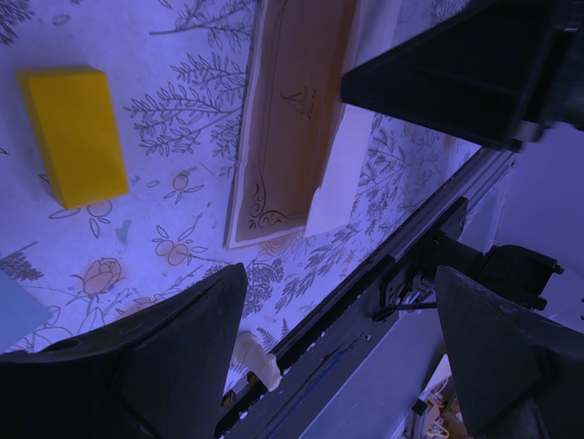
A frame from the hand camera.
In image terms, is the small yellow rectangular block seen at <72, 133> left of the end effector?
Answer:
Yes
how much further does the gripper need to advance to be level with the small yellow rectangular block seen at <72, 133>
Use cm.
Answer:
3.6 cm
